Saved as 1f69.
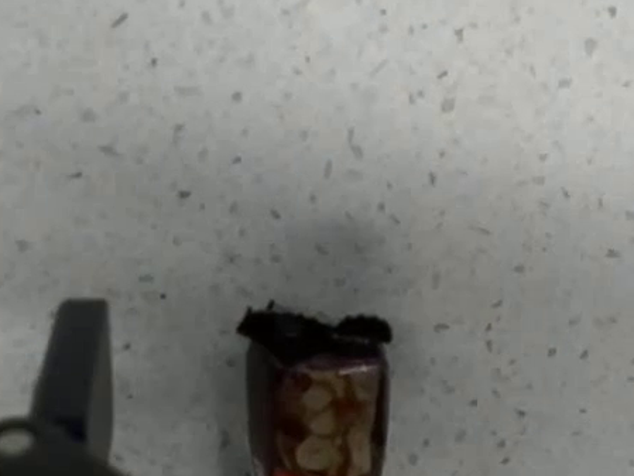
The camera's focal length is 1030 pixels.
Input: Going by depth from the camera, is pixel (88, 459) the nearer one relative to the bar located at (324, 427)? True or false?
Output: true
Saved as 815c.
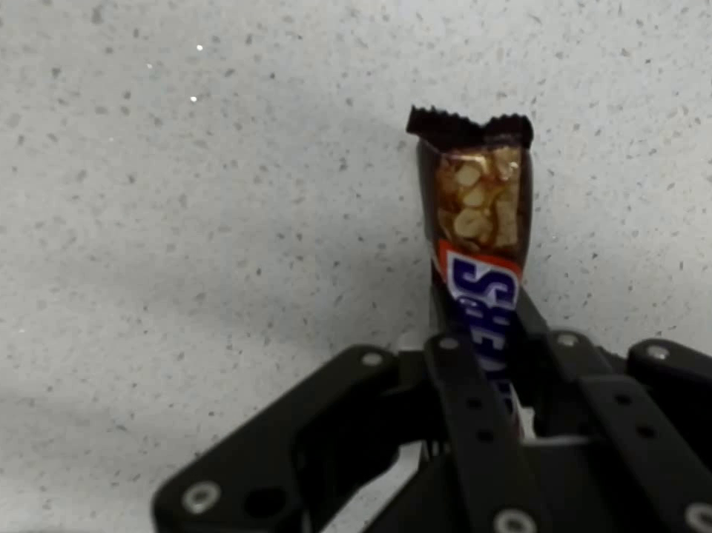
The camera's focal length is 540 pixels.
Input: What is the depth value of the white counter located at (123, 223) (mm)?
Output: ~176 mm
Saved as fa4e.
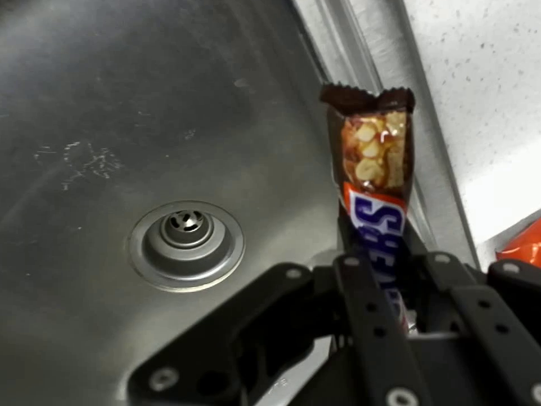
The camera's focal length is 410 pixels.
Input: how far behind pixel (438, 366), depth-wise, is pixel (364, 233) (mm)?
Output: ~59 mm
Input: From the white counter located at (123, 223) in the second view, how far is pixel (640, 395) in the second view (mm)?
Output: ~153 mm
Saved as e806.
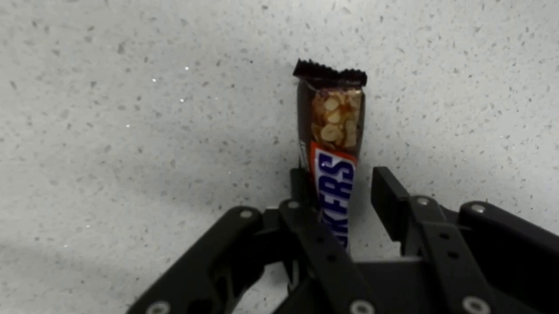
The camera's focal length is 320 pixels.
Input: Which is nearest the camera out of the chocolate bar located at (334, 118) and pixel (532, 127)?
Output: the chocolate bar located at (334, 118)
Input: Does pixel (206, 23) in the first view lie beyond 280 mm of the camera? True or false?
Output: false
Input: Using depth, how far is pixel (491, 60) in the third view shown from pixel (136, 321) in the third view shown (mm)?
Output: ~417 mm
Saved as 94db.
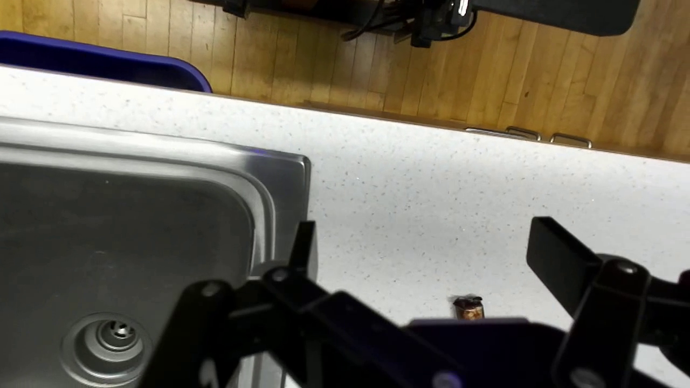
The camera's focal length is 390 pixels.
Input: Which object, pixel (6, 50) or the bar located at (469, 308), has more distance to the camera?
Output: pixel (6, 50)
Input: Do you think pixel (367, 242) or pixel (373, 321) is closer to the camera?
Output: pixel (373, 321)
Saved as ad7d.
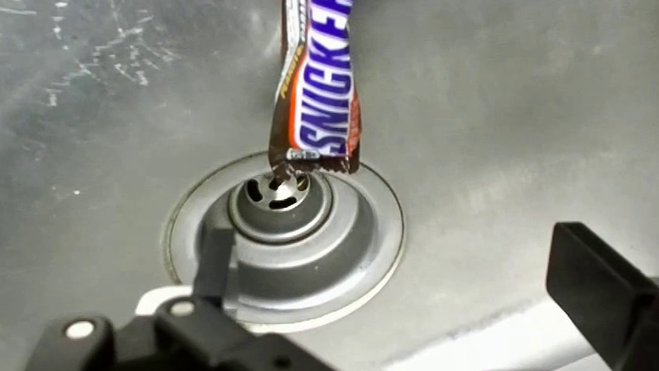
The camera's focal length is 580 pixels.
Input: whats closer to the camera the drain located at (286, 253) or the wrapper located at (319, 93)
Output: the wrapper
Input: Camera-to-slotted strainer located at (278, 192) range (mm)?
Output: ~294 mm
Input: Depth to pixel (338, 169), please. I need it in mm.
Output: ~225 mm
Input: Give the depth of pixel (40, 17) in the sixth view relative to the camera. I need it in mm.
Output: ~188 mm
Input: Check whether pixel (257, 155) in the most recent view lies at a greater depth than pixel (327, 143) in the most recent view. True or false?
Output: true
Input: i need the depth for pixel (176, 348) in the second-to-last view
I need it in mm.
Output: ~86 mm
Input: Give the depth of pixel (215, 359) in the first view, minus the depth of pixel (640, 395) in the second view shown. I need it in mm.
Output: 138 mm
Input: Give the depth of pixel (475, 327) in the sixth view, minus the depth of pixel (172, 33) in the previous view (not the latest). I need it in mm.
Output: -761 mm
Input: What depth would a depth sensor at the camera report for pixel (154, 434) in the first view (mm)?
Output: ~237 mm
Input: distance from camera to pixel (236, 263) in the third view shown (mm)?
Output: ~450 mm
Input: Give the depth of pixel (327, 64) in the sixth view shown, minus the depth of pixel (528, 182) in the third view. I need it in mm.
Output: -112 mm
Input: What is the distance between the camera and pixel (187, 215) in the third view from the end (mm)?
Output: ~168 mm
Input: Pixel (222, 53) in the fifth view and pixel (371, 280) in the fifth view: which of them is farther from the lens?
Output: pixel (222, 53) in the fifth view
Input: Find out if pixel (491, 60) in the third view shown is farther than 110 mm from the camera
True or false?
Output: true
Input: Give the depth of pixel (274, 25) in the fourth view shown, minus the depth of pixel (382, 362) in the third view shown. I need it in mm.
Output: 67 mm
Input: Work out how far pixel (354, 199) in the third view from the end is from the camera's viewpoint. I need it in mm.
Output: ~185 mm
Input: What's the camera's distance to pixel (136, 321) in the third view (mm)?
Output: ~463 mm
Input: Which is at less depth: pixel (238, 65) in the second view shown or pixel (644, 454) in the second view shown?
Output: pixel (644, 454) in the second view shown
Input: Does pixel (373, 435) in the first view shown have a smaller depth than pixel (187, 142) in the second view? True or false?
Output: false
